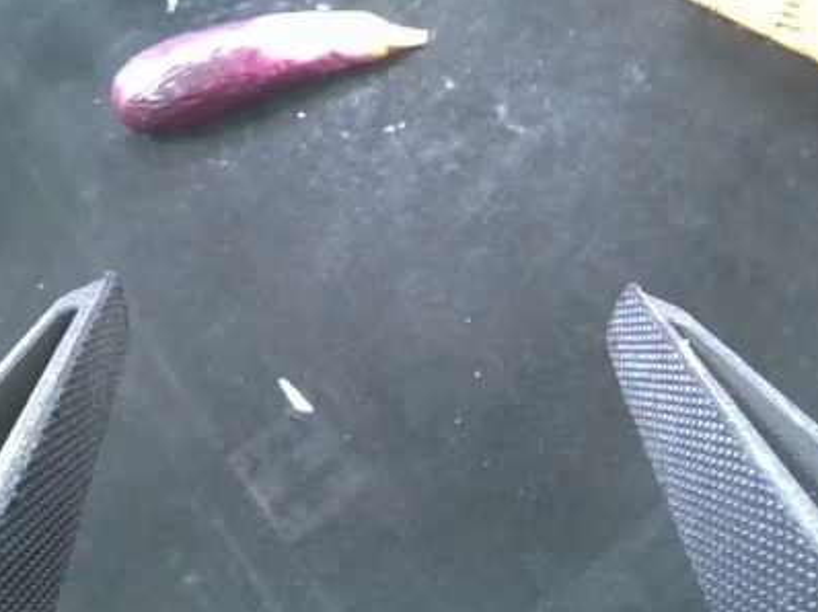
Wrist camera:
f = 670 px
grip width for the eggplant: 40 mm.
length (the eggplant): 150 mm.
